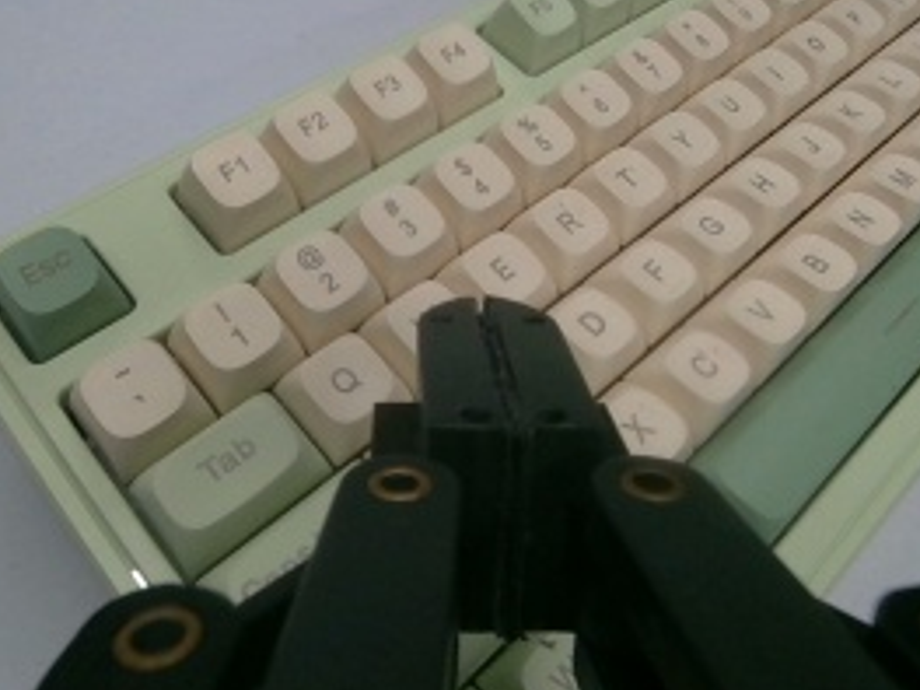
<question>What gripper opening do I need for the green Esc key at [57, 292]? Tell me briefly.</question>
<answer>Looks like 1.8 cm.</answer>
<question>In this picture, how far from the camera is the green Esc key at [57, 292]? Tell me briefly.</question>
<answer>That's 12.6 cm.</answer>
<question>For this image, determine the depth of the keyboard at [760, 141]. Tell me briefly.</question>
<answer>17.8 cm or so.</answer>
